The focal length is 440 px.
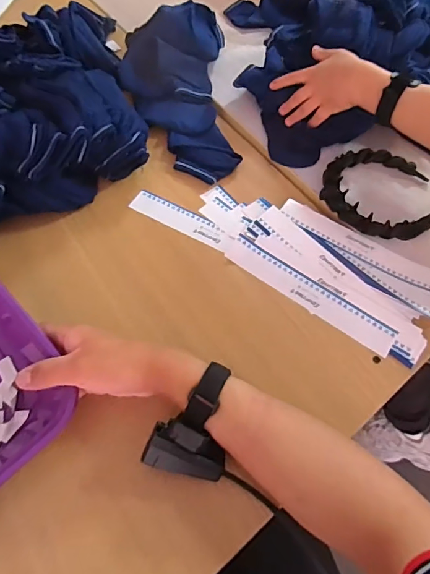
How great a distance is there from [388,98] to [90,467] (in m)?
0.517

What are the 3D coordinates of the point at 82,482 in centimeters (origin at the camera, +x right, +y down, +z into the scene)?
(-11.2, 16.6, 42.7)

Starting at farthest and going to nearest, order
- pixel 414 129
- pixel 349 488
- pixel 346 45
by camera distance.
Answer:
pixel 346 45 > pixel 414 129 > pixel 349 488

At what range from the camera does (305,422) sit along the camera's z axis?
1.322 feet

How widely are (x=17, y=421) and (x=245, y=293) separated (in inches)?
10.08

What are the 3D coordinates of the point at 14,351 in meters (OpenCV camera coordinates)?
(-0.192, 0.058, 0.463)

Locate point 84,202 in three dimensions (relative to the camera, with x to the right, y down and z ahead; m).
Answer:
(-0.163, -0.110, 0.566)

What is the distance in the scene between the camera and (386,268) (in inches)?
20.60

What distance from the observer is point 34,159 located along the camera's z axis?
20.08 inches

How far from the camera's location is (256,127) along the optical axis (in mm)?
633

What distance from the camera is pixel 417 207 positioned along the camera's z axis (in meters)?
0.568

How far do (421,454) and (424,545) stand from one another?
2.511 ft

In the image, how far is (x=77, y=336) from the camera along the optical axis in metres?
0.424

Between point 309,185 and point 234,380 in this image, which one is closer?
point 234,380

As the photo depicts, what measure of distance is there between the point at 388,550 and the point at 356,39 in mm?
581

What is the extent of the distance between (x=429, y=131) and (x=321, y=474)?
0.403 m

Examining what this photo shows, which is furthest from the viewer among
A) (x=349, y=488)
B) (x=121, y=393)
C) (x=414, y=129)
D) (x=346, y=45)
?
(x=346, y=45)

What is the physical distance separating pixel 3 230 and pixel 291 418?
393mm

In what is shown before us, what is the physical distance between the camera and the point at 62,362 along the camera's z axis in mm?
415

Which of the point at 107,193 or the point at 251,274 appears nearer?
the point at 251,274

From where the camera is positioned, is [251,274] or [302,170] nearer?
[251,274]

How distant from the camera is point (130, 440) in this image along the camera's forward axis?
0.436m

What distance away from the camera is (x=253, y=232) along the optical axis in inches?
21.64
